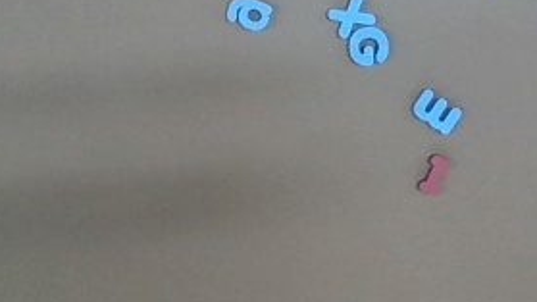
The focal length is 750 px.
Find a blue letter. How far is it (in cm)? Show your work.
Location: (432, 112)
Endpoints: (417, 98), (455, 124)
Apparent span = √((455 − 417)² + (124 − 98)²) = 46 px
Actual span ≈ 3.8 cm
Distance from the camera = focal length × actual span / apparent span = 750 × 3.8 / 46 = 62.0 cm
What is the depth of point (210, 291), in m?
0.614
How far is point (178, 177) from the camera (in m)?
0.602
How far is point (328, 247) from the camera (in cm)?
61.4
